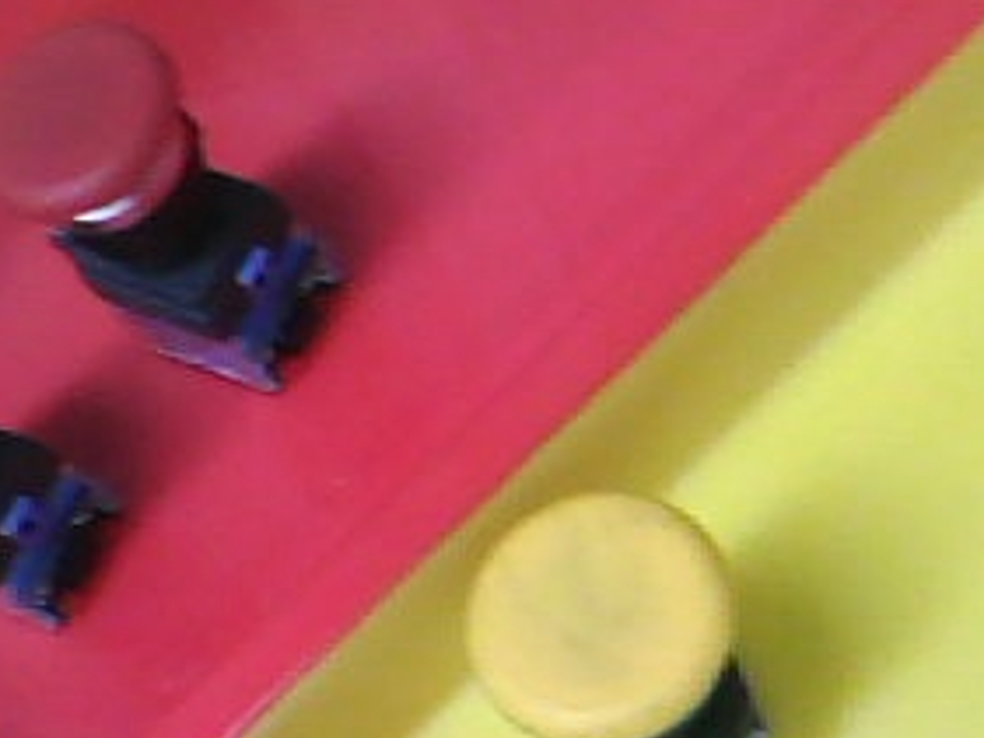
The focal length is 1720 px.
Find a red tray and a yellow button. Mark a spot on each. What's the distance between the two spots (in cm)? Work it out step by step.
Red tray: at (541, 36), depth ≈ 36.2 cm
Yellow button: at (604, 599), depth ≈ 24.1 cm
Gap in the image plane ≈ 11.7 cm
Depth gap = 36.2 - 24.1 = 12.1 cm
Straight-line distance = √(gap in the image plane² + depth gap²) = √(11.7² + 12.1²) = 16.8 cm
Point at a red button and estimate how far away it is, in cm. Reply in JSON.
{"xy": [82, 127], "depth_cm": 28.9}
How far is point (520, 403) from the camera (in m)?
0.303
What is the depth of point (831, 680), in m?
0.304
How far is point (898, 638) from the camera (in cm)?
30.3
